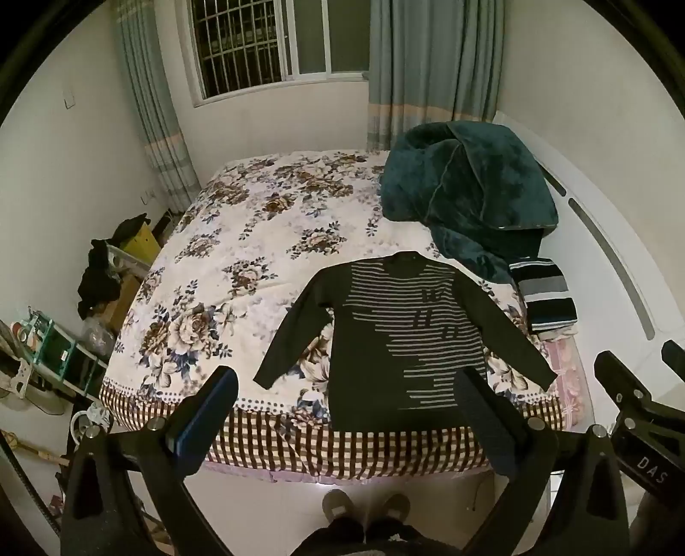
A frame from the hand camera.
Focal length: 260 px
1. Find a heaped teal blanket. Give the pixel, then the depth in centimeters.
column 462, row 193, 87 cm
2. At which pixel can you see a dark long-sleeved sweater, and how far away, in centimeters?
column 406, row 342, 78 cm
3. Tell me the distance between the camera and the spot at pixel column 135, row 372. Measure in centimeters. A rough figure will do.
68 cm
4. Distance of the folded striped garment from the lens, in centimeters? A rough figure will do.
75 cm
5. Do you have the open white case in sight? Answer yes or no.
No
